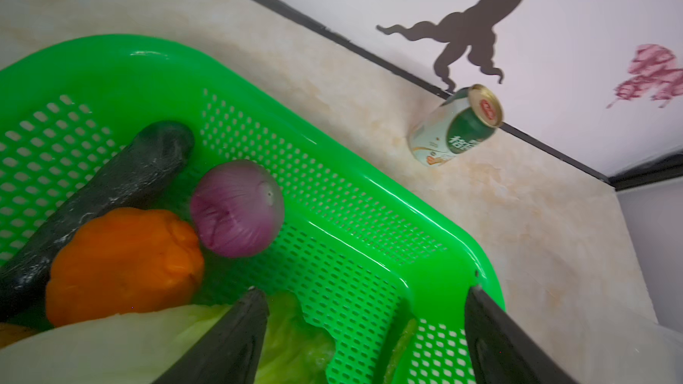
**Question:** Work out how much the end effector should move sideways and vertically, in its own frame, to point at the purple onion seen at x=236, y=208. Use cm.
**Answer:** 9.1 to the left, then 2.7 down

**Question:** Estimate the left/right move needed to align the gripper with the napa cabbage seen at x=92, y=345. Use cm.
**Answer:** 12.4 to the left

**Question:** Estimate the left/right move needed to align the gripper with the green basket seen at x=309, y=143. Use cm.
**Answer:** 4.0 to the left

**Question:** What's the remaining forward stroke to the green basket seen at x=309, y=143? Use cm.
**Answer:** 12.9

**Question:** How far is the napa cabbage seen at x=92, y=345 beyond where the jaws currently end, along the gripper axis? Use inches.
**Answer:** 0.4

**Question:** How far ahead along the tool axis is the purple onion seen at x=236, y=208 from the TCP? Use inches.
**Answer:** 3.6

